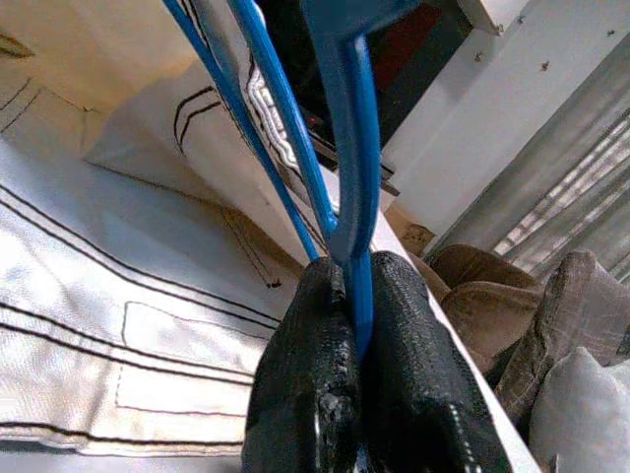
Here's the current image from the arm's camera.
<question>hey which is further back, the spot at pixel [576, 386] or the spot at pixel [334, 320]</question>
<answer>The spot at pixel [576, 386] sits farther back.</answer>
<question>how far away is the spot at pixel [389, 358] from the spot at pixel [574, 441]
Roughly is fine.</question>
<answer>Roughly 81cm in a straight line.</answer>
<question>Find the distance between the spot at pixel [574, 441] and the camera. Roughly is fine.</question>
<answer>Roughly 66cm.</answer>
